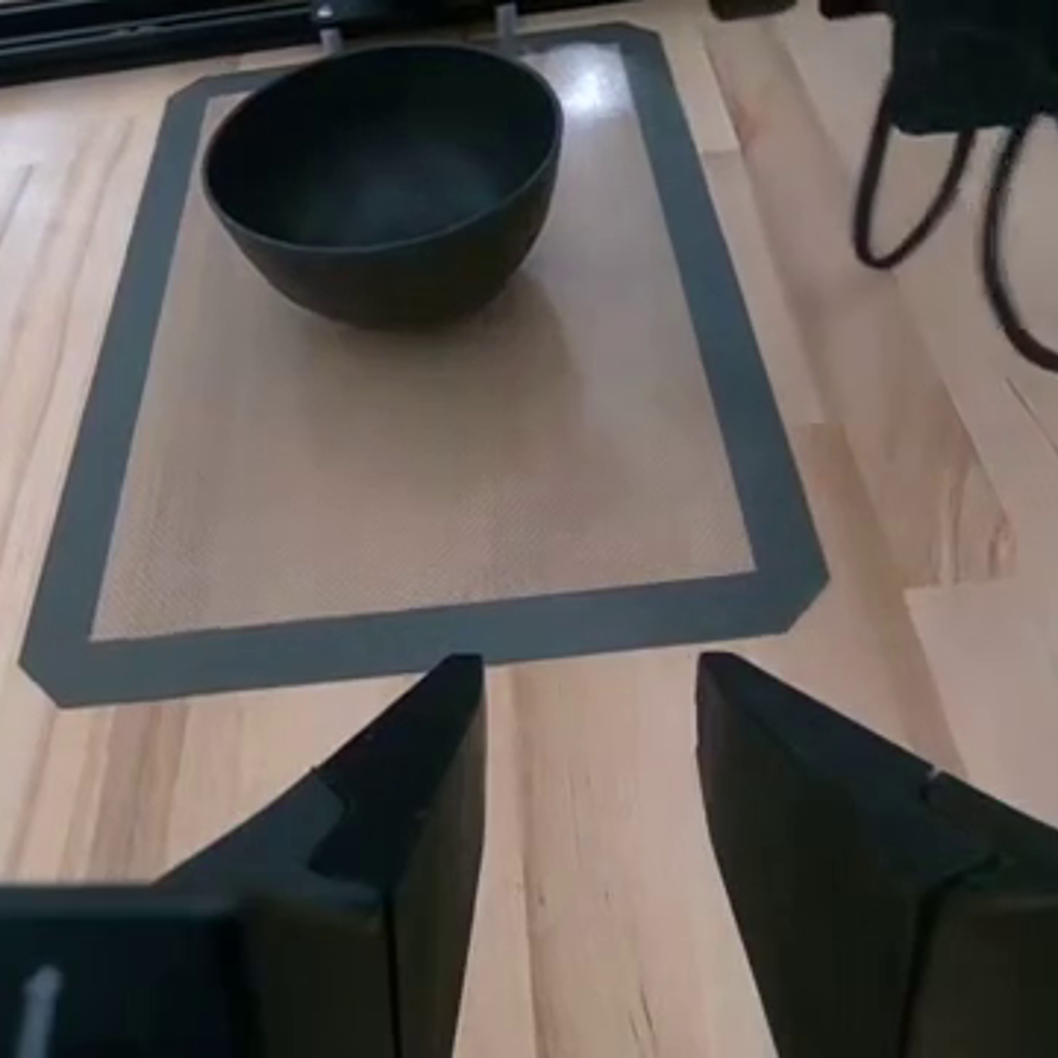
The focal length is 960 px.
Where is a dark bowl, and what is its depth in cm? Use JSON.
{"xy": [380, 163], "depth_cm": 45.2}
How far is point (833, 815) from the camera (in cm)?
7.0
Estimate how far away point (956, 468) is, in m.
0.359
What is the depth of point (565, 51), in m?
0.558
